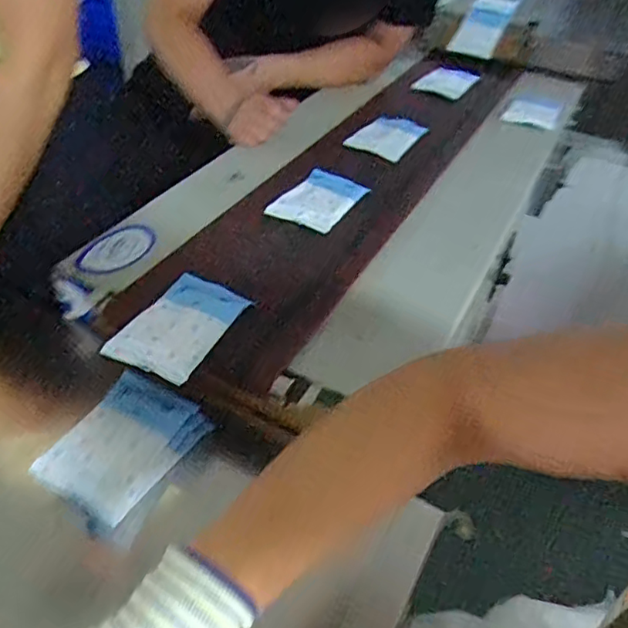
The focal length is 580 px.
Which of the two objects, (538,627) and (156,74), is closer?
(538,627)

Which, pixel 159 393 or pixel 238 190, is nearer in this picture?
pixel 159 393

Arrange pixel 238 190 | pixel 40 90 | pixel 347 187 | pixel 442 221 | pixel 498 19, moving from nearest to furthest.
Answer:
1. pixel 40 90
2. pixel 347 187
3. pixel 238 190
4. pixel 498 19
5. pixel 442 221

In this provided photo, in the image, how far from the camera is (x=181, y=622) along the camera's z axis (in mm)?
254

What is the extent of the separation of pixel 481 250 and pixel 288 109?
81.0 cm

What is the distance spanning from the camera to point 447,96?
1.07 m

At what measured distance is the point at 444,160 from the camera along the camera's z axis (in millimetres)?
1192

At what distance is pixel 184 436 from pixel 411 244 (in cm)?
104.6

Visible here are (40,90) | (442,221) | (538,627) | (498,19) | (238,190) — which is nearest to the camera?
(40,90)

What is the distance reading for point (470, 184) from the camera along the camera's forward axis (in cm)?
124.9

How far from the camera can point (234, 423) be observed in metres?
0.61

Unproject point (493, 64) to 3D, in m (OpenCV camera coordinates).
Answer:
(0.364, -0.506, 1.172)

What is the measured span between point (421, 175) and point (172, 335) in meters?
0.82

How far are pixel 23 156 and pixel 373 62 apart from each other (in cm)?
63.0

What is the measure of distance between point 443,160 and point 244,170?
0.50 m

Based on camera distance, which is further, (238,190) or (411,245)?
(411,245)

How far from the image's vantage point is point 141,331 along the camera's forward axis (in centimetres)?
54.8

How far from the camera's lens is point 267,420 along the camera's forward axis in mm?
607

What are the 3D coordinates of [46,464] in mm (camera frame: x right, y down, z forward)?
(-230, 130, 497)

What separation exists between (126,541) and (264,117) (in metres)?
0.59

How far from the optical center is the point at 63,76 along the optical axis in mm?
569

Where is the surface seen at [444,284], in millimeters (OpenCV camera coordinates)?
(370, -84, 1638)

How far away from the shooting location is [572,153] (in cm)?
121.4
